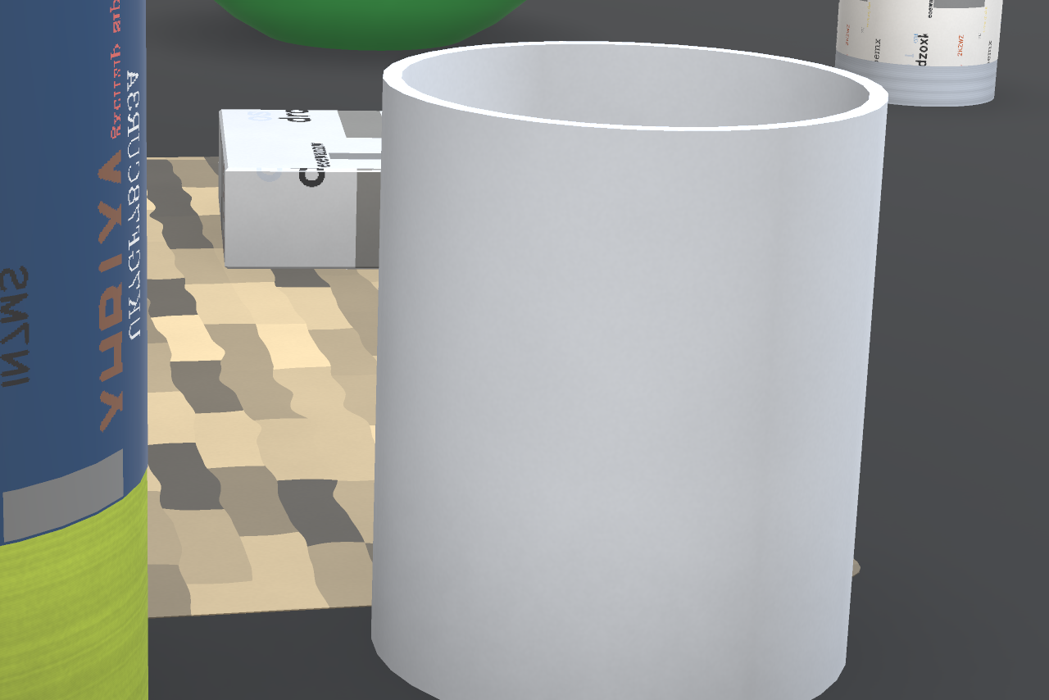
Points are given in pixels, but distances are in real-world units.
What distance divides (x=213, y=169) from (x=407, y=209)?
40.5 centimetres

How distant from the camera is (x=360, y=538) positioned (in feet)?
1.59

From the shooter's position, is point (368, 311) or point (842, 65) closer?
point (368, 311)

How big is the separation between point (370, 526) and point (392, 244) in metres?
0.10

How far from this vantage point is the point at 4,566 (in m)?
0.36

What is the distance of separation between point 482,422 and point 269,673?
0.06 metres

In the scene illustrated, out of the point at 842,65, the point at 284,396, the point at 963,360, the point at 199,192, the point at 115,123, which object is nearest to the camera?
the point at 115,123

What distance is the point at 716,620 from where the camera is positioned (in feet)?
1.31

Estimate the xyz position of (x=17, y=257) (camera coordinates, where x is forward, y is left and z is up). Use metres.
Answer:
(0.351, 0.069, 0.013)

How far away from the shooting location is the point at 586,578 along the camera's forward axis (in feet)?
1.30

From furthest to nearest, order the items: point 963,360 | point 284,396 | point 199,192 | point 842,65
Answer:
point 842,65 → point 199,192 → point 963,360 → point 284,396

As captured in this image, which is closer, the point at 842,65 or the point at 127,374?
the point at 127,374

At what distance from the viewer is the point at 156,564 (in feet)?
1.53

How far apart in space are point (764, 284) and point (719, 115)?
2.78 inches

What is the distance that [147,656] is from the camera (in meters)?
0.40

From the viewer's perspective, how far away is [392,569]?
1.376 feet

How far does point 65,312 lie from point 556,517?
0.273ft

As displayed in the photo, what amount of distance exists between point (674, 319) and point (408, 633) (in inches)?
2.86

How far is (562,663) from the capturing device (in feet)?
1.31

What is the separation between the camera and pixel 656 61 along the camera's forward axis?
45.2 cm

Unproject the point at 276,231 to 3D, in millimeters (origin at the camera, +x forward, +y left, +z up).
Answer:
(675, 65, 31)

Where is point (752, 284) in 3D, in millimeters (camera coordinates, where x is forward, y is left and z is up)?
(387, -34, 10)

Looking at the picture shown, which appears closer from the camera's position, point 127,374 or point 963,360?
point 127,374
